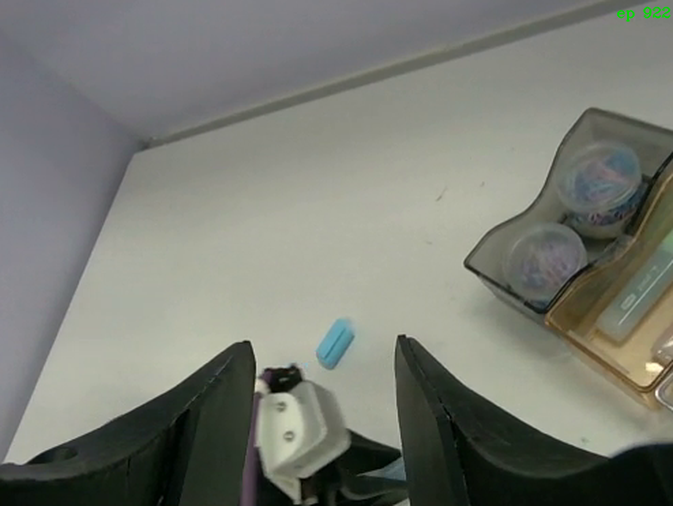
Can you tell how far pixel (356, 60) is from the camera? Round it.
74 cm
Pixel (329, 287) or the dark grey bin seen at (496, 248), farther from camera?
pixel (329, 287)
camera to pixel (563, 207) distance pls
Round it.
40 cm
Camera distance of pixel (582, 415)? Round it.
37 cm
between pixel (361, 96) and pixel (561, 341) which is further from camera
pixel (361, 96)
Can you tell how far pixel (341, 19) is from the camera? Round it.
68 cm
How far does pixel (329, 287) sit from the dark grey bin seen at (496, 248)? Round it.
21 cm
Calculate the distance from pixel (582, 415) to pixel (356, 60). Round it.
54 cm
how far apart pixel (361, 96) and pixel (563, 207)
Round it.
35 cm
